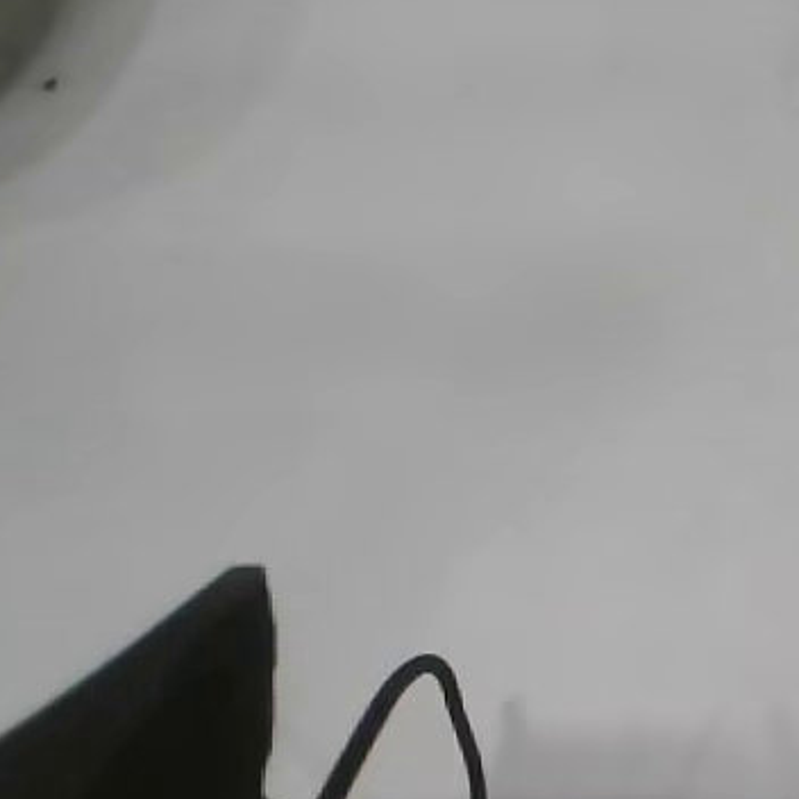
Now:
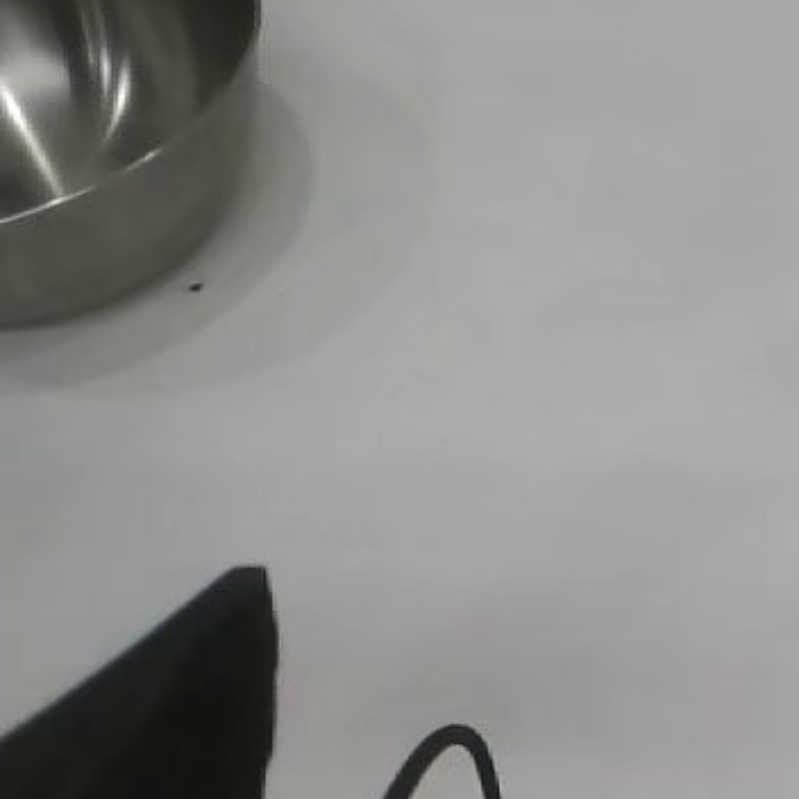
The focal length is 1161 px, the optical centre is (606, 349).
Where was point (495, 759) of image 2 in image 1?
[463, 673]
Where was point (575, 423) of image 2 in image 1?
[530, 318]
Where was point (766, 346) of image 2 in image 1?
[726, 225]
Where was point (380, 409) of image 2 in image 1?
[325, 310]
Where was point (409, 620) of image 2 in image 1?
[369, 536]
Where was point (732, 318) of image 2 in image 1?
[690, 195]
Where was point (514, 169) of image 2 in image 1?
[453, 29]
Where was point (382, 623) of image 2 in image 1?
[342, 539]
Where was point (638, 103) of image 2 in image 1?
out of view
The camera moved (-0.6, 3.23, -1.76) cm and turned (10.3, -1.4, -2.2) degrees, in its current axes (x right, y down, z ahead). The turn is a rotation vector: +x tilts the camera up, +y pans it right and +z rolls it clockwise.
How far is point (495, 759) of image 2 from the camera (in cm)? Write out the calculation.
Match in image 1: (463, 673)
Lens distortion: small
Corrected for the turn = (463, 673) rotated by (-10.3, 1.4, 2.2) degrees = (465, 905)
Shift in y = 905 − 759 = 146 px
Pixels from centre = 905 − 349 = 556 px
Depth = (focal length × move down − pixels from centre × move ahead) ÷ shift = (1161 × 3.23 − 556 × (-1.76)) ÷ 146 = (3750.03 − (-978.56)) ÷ 146 = 4728.59 ÷ 146 = 32.4 cm
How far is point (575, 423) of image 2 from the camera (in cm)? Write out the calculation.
Match in image 1: (530, 318)
Lens distortion: small
Corrected for the turn = (530, 318) rotated by (-10.3, 1.4, 2.2) degrees = (555, 526)
Shift in y = 526 − 423 = 103 px
Pixels from centre = 526 − 349 = 177 px
Depth = (focal length × move down − pixels from centre × move ahead) ÷ shift = (1161 × 3.23 − 177 × (-1.76)) ÷ 103 = (3750.03 − (-311.52)) ÷ 103 = 4061.55 ÷ 103 = 39.4 cm
